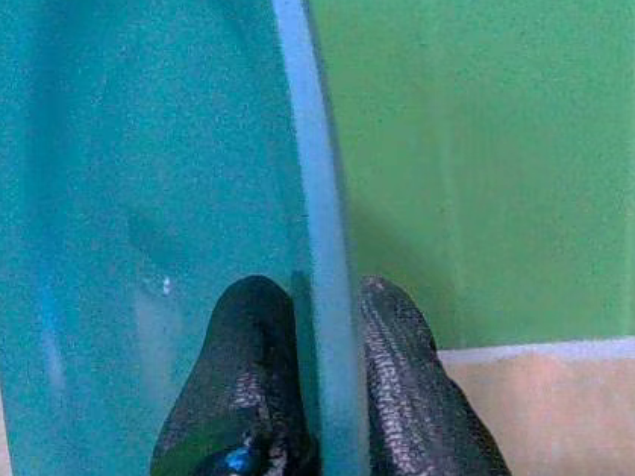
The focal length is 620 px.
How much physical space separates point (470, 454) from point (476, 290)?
10.74 inches

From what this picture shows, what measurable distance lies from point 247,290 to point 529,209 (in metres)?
0.243

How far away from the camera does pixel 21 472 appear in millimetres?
200

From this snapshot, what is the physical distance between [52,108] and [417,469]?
16.3 cm

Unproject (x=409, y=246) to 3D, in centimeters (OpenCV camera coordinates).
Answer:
(4.7, 0.5, 32.2)

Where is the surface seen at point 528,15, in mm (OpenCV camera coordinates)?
(84, -89, 259)

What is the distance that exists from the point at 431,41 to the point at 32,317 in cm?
19.6

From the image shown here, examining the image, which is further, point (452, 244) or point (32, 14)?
point (452, 244)

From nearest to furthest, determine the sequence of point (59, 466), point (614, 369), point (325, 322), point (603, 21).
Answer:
point (325, 322) < point (59, 466) < point (603, 21) < point (614, 369)

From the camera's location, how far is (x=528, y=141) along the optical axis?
11.17 inches

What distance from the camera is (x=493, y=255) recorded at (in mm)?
316

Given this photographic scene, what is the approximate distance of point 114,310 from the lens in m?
0.184

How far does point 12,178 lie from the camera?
0.646 ft

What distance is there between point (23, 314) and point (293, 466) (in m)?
0.179

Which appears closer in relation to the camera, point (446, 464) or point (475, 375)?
point (446, 464)

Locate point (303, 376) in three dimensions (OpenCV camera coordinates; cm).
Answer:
(-0.2, 1.6, 6.9)

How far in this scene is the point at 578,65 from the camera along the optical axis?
0.264 m

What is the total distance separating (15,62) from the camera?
17.6cm

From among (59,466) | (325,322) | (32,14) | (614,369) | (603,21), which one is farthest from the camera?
(614,369)

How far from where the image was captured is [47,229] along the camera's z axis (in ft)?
0.658

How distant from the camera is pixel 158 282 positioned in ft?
0.520
